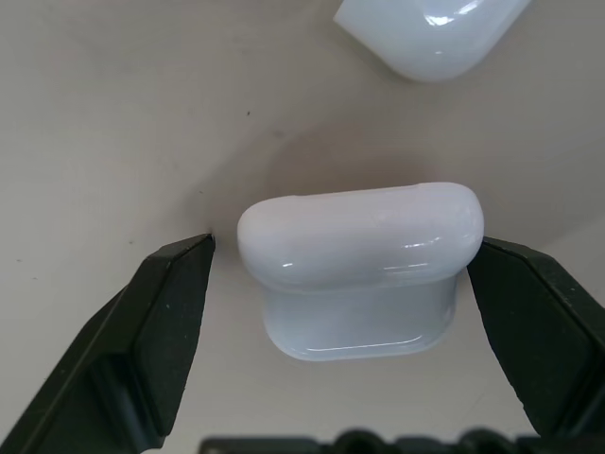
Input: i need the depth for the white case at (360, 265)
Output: The depth is 7.4 cm.
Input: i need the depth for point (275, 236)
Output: The depth is 7.4 cm.
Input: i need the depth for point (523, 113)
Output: The depth is 8.1 cm.
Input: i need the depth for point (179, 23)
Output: The depth is 7.6 cm.
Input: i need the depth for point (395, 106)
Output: The depth is 8.1 cm.
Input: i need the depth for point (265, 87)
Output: The depth is 8.1 cm.
